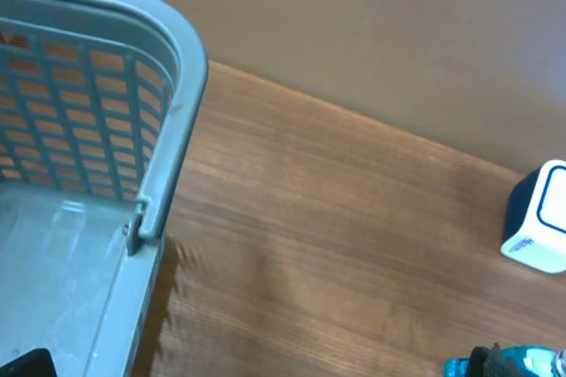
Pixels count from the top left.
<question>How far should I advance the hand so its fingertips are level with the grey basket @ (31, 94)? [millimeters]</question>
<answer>279mm.</answer>
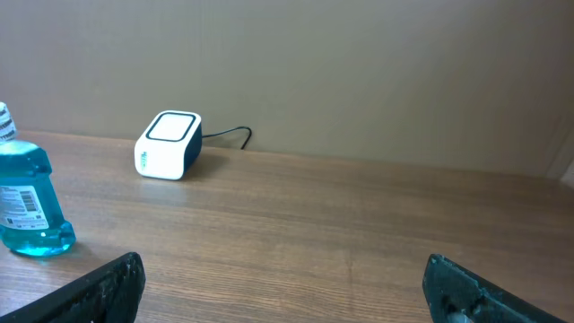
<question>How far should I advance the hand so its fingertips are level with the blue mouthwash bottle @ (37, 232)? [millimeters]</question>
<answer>184mm.</answer>
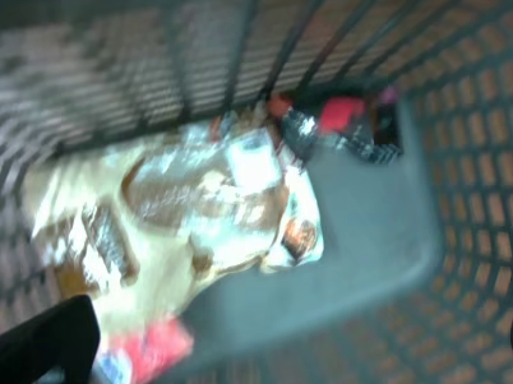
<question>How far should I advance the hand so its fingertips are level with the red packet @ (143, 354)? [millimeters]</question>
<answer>168mm.</answer>
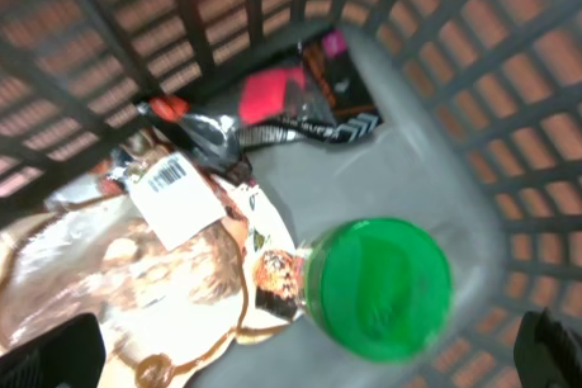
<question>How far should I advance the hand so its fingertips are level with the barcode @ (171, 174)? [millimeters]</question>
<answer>148mm.</answer>
